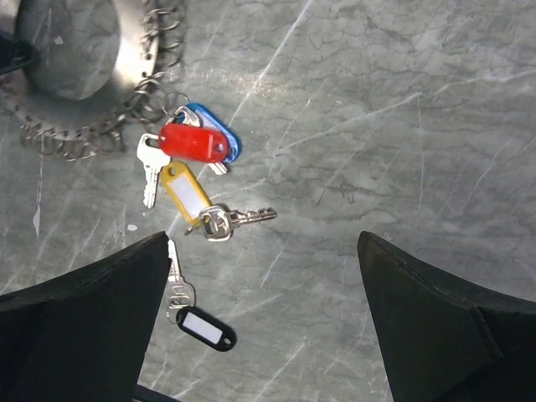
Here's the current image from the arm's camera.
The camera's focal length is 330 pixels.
Is the statement 'the yellow-tagged key at column 179, row 182 is to the left of the gripper, as the camera sees it' false or true?
true
Is the red-tagged key at column 182, row 141 neither right of the centre nor in the exact middle of the photo?
yes
To slide the red-tagged key at column 182, row 141 to the nearest side edge of the photo, which way should it move, left or right?
left
